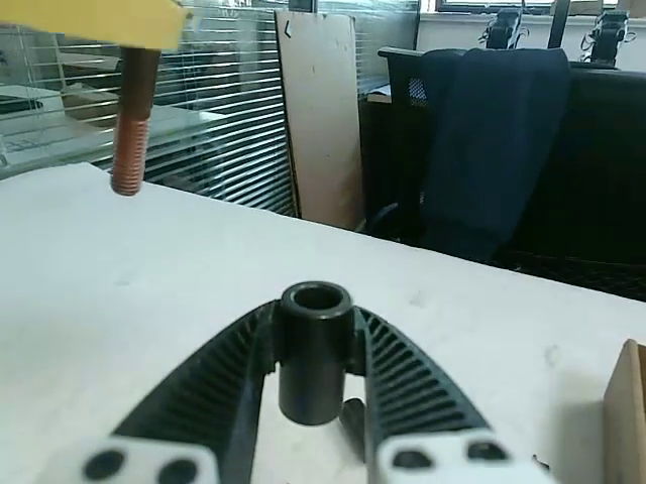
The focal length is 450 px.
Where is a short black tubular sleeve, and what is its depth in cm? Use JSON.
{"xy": [315, 348], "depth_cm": 12.3}
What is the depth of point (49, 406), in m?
0.27
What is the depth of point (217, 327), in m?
0.34
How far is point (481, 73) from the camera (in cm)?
47.7
